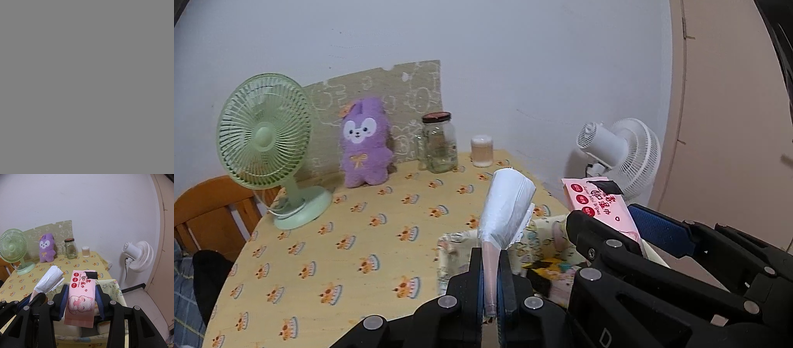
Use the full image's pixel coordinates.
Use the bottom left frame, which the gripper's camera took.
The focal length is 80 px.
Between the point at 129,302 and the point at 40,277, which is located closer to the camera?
the point at 40,277

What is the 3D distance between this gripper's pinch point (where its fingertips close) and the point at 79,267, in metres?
0.366

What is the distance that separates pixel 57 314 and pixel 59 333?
0.522 feet

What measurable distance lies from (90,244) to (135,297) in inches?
41.53

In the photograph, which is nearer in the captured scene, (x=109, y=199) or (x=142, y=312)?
(x=142, y=312)

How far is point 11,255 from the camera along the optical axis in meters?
0.345

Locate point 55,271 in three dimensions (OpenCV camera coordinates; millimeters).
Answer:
(-56, 18, 139)

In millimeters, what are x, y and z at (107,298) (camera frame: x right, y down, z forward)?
(24, 43, 86)

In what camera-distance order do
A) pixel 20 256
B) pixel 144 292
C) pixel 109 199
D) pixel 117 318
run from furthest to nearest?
pixel 144 292 > pixel 109 199 > pixel 20 256 > pixel 117 318

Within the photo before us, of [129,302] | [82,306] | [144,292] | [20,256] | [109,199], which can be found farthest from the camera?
[144,292]

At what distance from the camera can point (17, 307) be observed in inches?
2.72

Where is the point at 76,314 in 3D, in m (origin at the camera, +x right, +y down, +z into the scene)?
(-0.013, 0.071, 0.093)

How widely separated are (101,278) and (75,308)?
0.300m

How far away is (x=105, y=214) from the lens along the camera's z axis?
606mm

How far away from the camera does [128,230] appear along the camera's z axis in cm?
69.2

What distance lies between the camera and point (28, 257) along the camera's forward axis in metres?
0.649

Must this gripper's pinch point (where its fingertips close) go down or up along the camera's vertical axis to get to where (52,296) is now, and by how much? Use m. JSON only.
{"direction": "down", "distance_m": 0.058}

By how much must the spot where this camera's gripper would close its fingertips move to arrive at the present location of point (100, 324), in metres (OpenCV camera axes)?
(0.038, 0.089, 0.008)

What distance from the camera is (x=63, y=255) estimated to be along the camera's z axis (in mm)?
681

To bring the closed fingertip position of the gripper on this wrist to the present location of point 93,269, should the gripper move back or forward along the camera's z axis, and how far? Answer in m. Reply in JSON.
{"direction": "forward", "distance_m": 0.335}

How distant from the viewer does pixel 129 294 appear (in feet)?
3.581

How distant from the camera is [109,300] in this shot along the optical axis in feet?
0.273

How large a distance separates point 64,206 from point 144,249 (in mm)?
725

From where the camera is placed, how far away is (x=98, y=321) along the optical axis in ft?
0.513

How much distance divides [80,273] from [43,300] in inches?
3.07

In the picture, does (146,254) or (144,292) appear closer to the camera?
(146,254)

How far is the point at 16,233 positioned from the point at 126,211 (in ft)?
2.896
